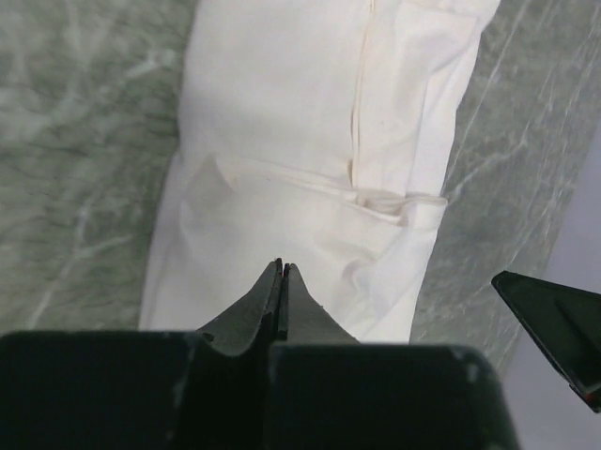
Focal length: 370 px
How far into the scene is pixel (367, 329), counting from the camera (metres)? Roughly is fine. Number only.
0.32

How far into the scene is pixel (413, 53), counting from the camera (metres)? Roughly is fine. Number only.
0.27

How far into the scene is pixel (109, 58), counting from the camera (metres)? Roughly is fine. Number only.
0.17

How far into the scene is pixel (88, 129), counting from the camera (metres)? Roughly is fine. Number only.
0.17

